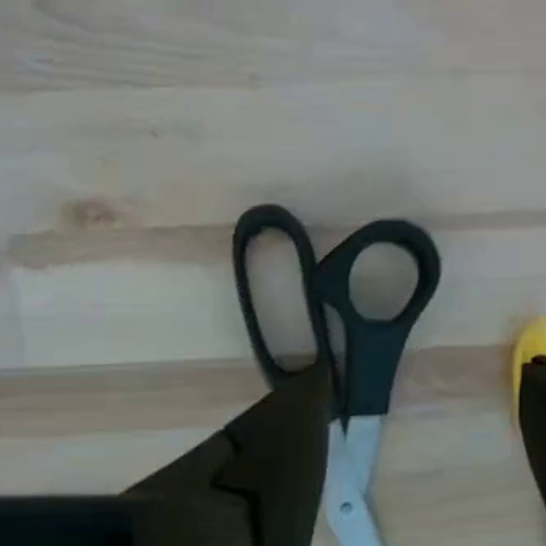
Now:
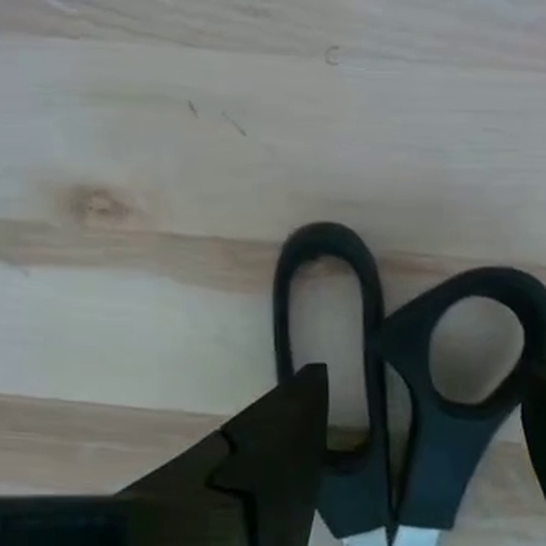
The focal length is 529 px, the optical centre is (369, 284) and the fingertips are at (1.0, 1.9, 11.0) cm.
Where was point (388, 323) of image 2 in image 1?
[319, 270]
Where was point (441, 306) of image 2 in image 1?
[354, 252]
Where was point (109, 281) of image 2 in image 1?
[110, 270]
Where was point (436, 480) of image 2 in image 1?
[371, 383]
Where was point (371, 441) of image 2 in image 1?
[318, 360]
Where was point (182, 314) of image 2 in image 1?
[168, 287]
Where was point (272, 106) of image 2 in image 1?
[214, 123]
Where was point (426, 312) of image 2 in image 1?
[345, 259]
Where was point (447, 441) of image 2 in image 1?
[374, 351]
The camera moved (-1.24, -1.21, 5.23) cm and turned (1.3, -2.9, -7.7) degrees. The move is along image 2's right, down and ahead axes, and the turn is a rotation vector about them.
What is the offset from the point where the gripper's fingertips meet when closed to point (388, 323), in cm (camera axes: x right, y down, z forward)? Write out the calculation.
Match in image 1: (319, 270)
Lens distortion: small
Without the rotation = (319, 270) rotated by (-1.3, 2.9, 7.7) degrees = (347, 277)
Shift in y = 277 - 323 = -46 px
Pixels from centre = 277 - 284 = -7 px
Depth = (focal length * move down - pixels from centre * move ahead) / shift = (529 * (-1.21) - (-7) * 5.23) / (-46) = (-640.09 - (-36.61)) / (-46) = -603.48 / (-46) = 13.1 cm
Right of the camera = (x - centre x) * depth / focal length = (388 - 369) * 13.1 / 529 = 0.5 cm
Down from the camera = (y - centre y) * depth / focal length = (323 - 284) * 13.1 / 529 = 1.0 cm
From the fingertips = (right, down, depth) - fingertips = (0.5, 1.0, 13.1) - (1.0, 1.9, 11.0) = (-0.5, -0.9, 2.1) cm
Between the fingers? no
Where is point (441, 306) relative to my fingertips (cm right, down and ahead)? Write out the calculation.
Match in image 1: (354, 252)
Lens distortion: small
Without the rotation = (354, 252) rotated by (-1.3, 2.9, 7.7) degrees = (384, 264)
Shift in x = 384 - 441 = -57 px
Pixels from centre = 384 - 369 = 15 px
Depth = (focal length * move right - pixels from centre * move ahead) / shift = (529 * (-1.24) - 15 * 5.23) / (-57) = (-655.96 - 78.45) / (-57) = -734.41 / (-57) = 12.9 cm
Right of the camera = (x - centre x) * depth / focal length = (441 - 369) * 12.9 / 529 = 1.8 cm
Down from the camera = (y - centre y) * depth / focal length = (306 - 284) * 12.9 / 529 = 0.5 cm
From the fingertips = (right, down, depth) - fingertips = (1.8, 0.5, 12.9) - (1.0, 1.9, 11.0) = (0.8, -1.4, 1.9) cm
Between the fingers? no
